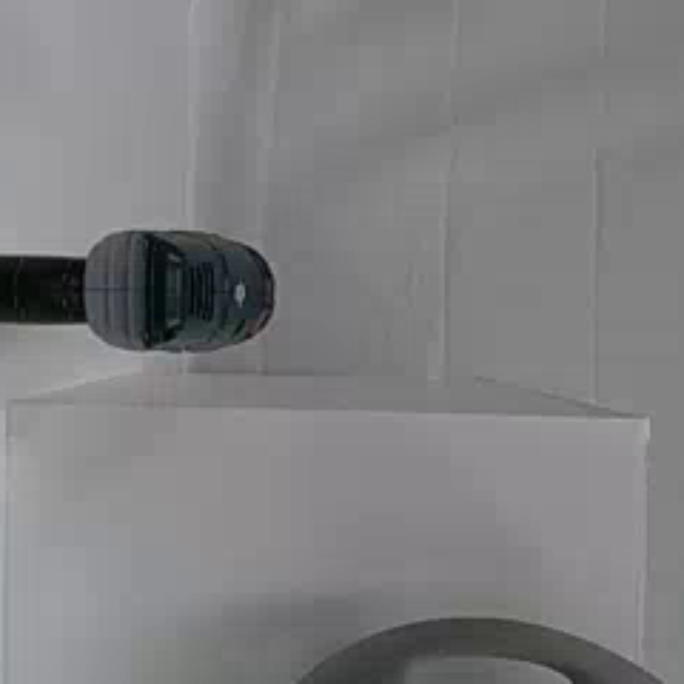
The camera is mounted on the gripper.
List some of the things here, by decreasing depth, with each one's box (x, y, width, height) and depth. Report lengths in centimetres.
1. white box: [6, 373, 641, 311], 39.0 cm
2. gray curved handle: [299, 618, 362, 66], 31.3 cm

